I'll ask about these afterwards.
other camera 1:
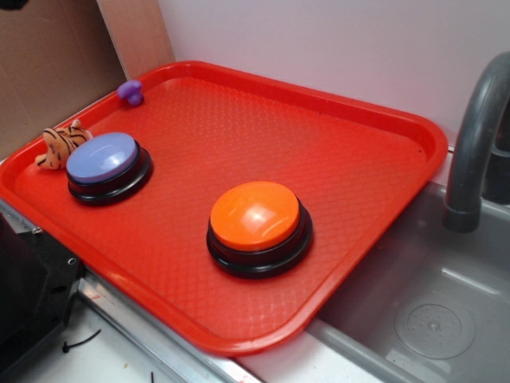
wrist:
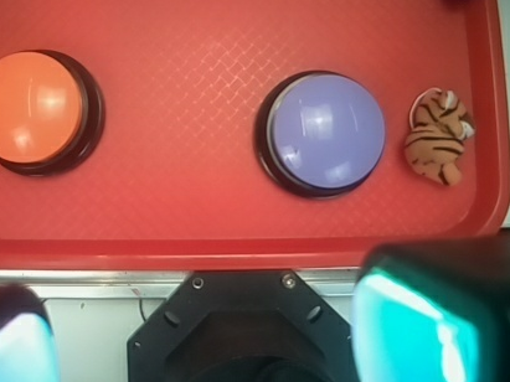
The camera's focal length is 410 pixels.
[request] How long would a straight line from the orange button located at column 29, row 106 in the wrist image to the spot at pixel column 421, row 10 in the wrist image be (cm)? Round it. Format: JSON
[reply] {"estimate_cm": 28}
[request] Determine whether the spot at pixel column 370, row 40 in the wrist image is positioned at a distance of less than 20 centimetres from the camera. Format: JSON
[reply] {"estimate": false}
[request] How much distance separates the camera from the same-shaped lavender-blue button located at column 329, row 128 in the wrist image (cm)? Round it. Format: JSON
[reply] {"estimate_cm": 26}
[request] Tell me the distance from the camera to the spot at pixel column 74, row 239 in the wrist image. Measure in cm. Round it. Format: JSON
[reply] {"estimate_cm": 27}
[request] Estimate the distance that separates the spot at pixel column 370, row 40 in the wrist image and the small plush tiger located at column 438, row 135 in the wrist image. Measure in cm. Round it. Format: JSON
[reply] {"estimate_cm": 8}
